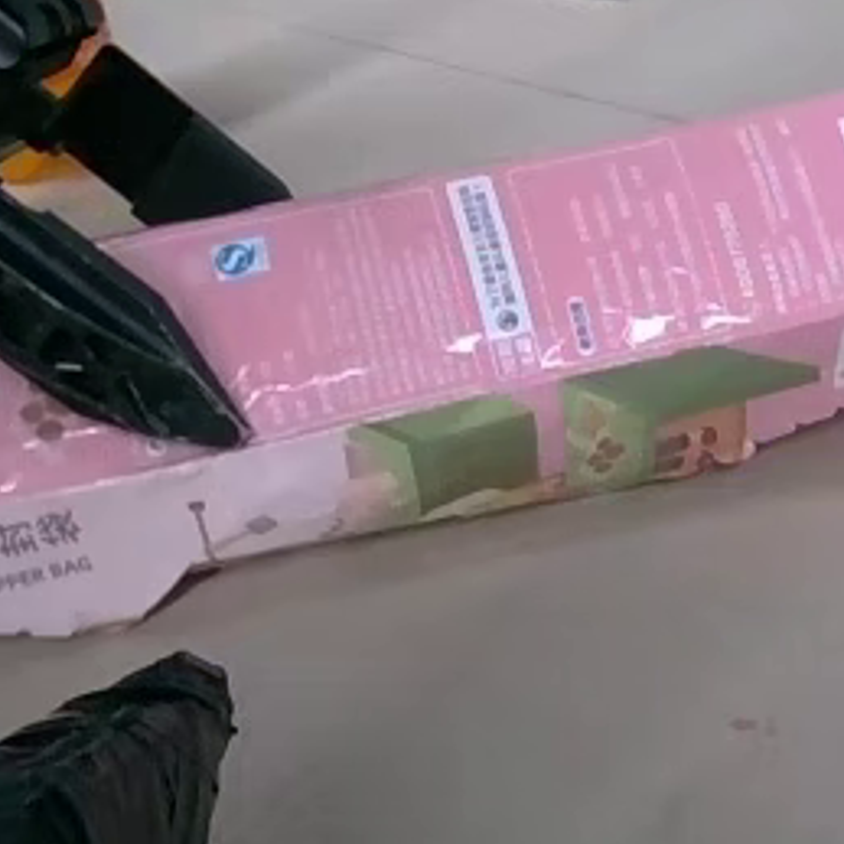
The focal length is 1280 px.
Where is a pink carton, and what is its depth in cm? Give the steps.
Pixel: (549, 330)
Edge pixels: (337, 199), (407, 524)
Apparent size = √((407 - 337)² + (524 - 199)²) = 332 px
Actual size ≈ 6.4 cm
Distance from the camera = focal length · actual size / apparent size = 1280 · 6.4 / 332 = 24.7 cm
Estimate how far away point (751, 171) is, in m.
0.254
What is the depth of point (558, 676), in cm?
22.9
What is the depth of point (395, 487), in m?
0.254
